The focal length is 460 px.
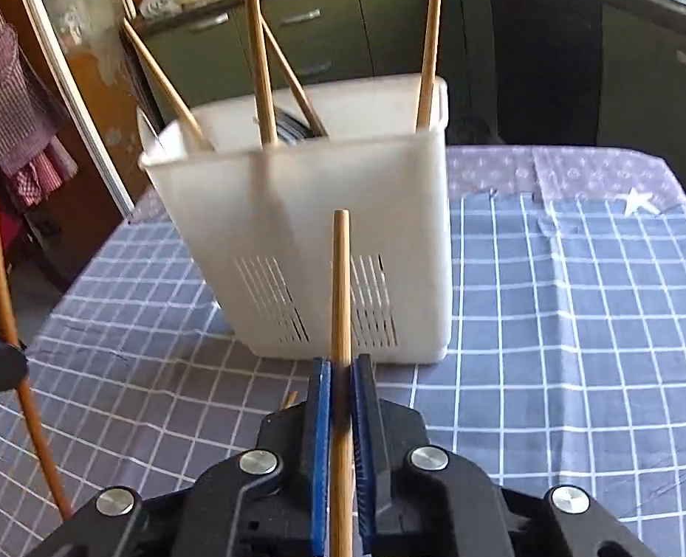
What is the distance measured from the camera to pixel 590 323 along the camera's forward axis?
0.264m

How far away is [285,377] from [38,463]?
0.670ft

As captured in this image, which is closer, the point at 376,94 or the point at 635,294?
the point at 376,94

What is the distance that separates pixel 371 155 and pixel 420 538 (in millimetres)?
135

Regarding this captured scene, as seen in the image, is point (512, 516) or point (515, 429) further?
point (515, 429)

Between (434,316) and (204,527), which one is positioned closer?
(204,527)

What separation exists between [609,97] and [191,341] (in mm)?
1015

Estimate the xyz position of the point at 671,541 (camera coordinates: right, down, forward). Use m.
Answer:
(0.166, 0.134, 0.155)

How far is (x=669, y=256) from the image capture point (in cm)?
28.4

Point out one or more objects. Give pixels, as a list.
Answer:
- lighter chopstick (341, 286)

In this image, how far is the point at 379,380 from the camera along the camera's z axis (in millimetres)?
270

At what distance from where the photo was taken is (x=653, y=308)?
25.7 cm

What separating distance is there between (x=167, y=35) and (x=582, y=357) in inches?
67.01

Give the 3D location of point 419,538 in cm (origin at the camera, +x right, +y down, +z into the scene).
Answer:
(1.3, 4.5, 6.9)

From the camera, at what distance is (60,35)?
0.969 meters

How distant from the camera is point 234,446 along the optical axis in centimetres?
25.5

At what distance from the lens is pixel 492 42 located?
137.5 centimetres

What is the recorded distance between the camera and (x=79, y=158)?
1.146 meters
